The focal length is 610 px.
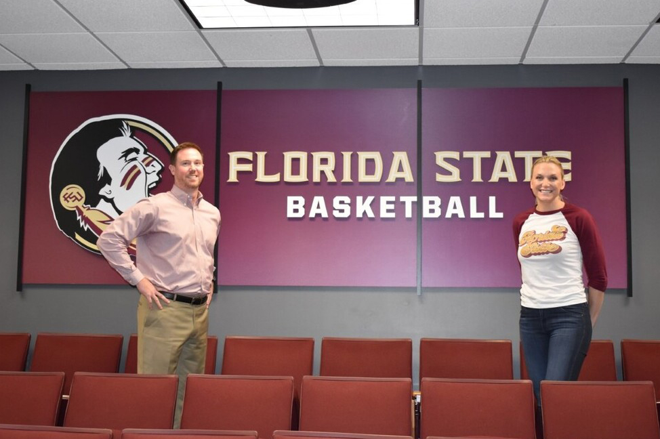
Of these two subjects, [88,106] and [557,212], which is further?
[88,106]

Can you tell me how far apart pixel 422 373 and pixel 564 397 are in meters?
1.59

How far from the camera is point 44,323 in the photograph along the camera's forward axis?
5188 millimetres

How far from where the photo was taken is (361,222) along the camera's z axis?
508 centimetres

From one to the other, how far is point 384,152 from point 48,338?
3.00m

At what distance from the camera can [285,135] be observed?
5.20m

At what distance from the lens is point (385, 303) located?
5.02 m

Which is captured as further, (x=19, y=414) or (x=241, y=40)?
(x=241, y=40)

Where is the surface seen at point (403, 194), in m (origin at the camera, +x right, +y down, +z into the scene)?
(0.61, -0.21, 5.07)

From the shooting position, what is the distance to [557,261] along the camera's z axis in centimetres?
292

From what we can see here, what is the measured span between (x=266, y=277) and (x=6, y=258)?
2.30m

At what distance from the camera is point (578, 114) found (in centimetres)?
499

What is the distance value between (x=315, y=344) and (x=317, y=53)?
2.40m

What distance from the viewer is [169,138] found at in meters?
5.24

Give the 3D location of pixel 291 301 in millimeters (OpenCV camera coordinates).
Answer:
(-326, 690, 5086)

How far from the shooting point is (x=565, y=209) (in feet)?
9.75

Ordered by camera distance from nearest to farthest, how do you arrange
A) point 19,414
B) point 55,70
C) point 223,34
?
point 19,414
point 223,34
point 55,70

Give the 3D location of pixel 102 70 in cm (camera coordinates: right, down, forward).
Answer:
(-203, -132, 541)

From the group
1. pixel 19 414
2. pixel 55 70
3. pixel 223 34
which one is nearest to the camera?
pixel 19 414

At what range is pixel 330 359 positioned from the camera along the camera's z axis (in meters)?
4.05

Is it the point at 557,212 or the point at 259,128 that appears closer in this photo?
the point at 557,212

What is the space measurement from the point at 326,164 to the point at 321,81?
0.74 m

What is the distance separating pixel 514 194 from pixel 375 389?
112 inches
